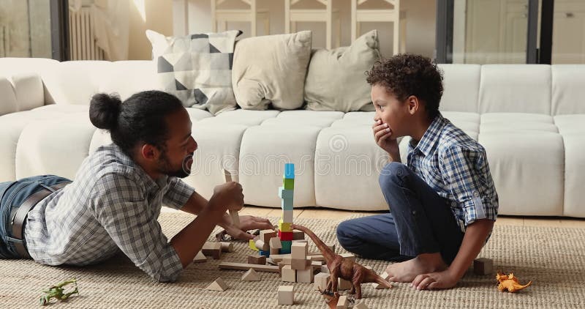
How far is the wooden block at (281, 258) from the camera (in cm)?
215.8
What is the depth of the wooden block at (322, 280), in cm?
197.8
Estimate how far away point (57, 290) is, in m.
1.925
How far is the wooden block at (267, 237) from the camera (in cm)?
222.9
